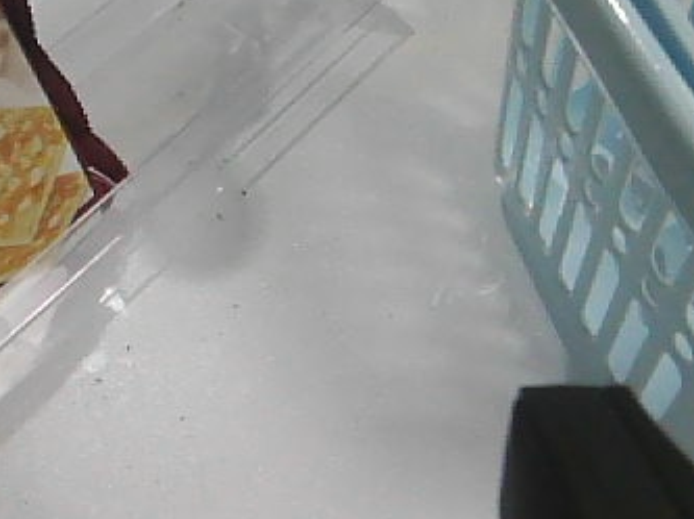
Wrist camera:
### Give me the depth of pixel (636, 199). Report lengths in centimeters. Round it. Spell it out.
thirty-one centimetres

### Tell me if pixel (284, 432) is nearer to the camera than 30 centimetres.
nope

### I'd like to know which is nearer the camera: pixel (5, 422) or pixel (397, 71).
pixel (5, 422)

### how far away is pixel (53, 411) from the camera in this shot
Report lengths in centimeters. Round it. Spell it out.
thirty-eight centimetres

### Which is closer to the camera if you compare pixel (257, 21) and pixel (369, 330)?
pixel (369, 330)

